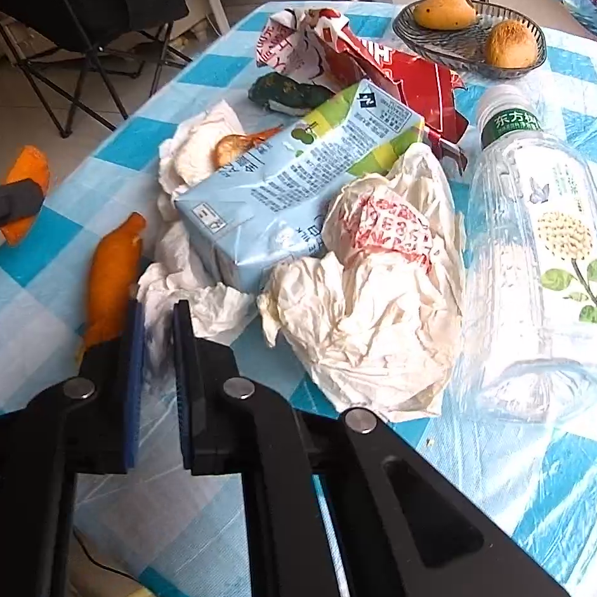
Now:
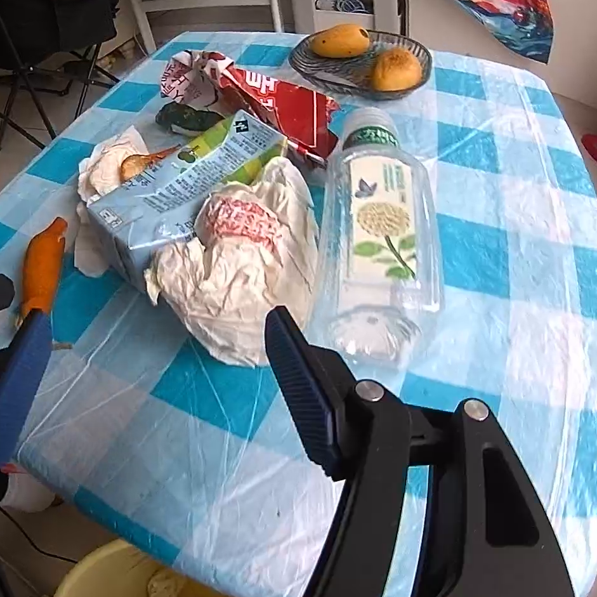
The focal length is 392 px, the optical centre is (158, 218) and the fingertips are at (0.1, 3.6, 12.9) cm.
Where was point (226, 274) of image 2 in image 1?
[374, 308]
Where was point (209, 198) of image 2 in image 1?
[342, 194]
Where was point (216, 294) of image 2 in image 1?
[359, 336]
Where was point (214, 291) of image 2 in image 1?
[357, 333]
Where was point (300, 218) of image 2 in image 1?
[452, 227]
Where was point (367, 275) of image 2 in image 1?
[559, 318]
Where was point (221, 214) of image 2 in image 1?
[364, 219]
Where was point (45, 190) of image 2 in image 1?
[118, 179]
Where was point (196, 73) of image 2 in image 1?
[301, 37]
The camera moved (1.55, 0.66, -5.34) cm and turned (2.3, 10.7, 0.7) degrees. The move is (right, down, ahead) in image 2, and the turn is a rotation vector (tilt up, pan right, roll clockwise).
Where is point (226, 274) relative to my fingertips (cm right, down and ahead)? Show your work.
Match in image 1: (374, 308)
Lens distortion: too large to triangulate
Depth ≈ 16.1 cm
Right of the camera = (x - centre x) * depth / focal length = (226 - 158) * 16.1 / 392 = 2.8 cm
Down from the camera = (y - centre y) * depth / focal length = (274 - 218) * 16.1 / 392 = 2.3 cm
Offset = (right, down, depth) - fingertips = (2.8, 2.3, 16.1) - (0.1, 3.6, 12.9) = (2.7, -1.3, 3.2) cm
Is that point where the fingertips would close? no
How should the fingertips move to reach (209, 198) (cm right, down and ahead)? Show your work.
Match in image 1: (342, 194)
Lens distortion: too large to triangulate
Depth ≈ 19.5 cm
Right of the camera = (x - centre x) * depth / focal length = (209 - 158) * 19.5 / 392 = 2.5 cm
Down from the camera = (y - centre y) * depth / focal length = (198 - 218) * 19.5 / 392 = -1.0 cm
Offset = (right, down, depth) - fingertips = (2.5, -1.0, 19.5) - (0.1, 3.6, 12.9) = (2.4, -4.6, 6.6) cm
Is that point where the fingertips would close? no
